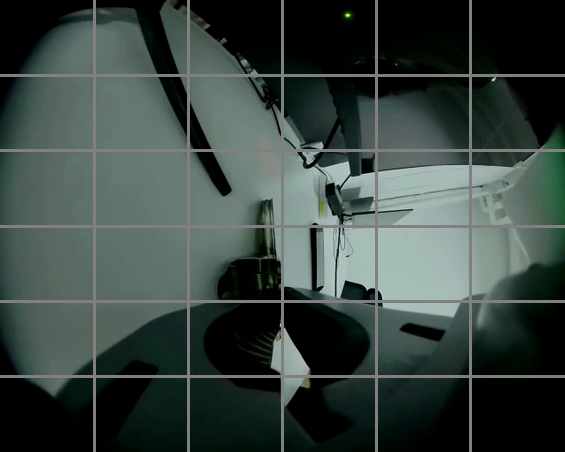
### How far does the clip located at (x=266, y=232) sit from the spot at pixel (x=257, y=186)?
about 0.054 m

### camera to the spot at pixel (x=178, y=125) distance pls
about 0.068 m

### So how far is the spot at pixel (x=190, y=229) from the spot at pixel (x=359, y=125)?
about 0.163 m

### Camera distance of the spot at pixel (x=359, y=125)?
about 0.096 m

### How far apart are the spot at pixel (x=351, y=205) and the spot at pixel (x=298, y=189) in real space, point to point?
about 0.720 m

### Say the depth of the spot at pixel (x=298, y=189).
about 0.262 m

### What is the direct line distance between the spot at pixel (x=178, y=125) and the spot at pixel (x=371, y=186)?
about 1.043 m

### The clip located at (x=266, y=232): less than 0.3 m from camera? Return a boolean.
true

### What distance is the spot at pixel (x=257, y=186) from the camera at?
about 0.148 m

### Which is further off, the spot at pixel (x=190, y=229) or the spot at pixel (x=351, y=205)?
the spot at pixel (x=351, y=205)

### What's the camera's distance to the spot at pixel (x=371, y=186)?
about 0.812 m

